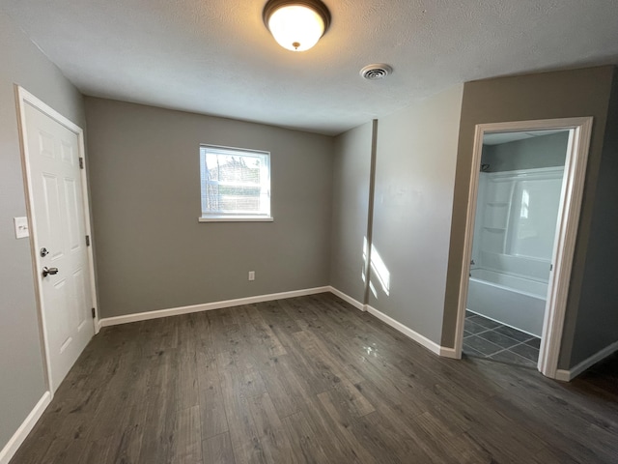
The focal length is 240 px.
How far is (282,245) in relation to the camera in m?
3.60

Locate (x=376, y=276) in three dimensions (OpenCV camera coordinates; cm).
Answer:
(86, 57, 313)

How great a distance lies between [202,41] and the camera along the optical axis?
5.22 ft

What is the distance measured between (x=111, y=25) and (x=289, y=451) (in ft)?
8.85

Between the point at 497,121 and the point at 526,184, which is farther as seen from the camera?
the point at 526,184

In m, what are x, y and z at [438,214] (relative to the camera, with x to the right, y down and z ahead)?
(1.23, -0.17, 2.33)

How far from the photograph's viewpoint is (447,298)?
229cm

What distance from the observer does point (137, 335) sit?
101 inches

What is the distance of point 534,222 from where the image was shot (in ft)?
12.2

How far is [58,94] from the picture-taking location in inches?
75.6

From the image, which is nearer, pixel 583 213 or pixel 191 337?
pixel 583 213

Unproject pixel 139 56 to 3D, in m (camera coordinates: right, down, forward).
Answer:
(-1.23, -1.27, 1.77)

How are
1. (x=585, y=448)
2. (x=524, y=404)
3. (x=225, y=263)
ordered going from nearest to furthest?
(x=585, y=448)
(x=524, y=404)
(x=225, y=263)

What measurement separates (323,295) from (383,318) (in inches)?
42.6

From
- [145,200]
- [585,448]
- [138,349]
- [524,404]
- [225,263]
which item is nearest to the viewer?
[585,448]

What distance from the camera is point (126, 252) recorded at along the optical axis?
2.74 m

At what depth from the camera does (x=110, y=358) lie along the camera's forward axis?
219cm

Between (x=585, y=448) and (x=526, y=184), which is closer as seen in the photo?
(x=585, y=448)

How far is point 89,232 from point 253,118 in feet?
7.10

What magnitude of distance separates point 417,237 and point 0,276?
3.03 m

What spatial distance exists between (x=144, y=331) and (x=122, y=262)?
80 centimetres

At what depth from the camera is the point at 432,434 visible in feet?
4.99

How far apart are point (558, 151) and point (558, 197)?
64cm
